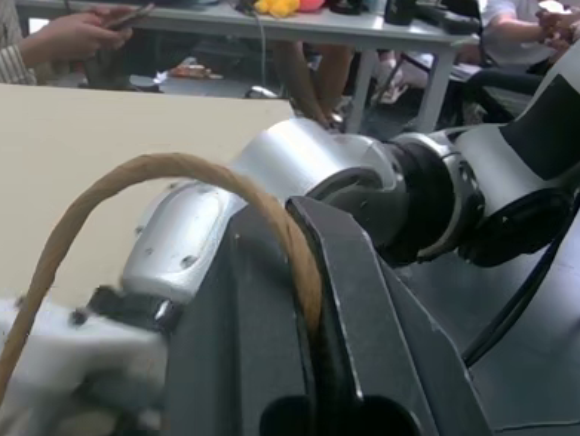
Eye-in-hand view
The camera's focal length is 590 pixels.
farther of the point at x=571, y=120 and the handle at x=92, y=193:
The point at x=571, y=120.
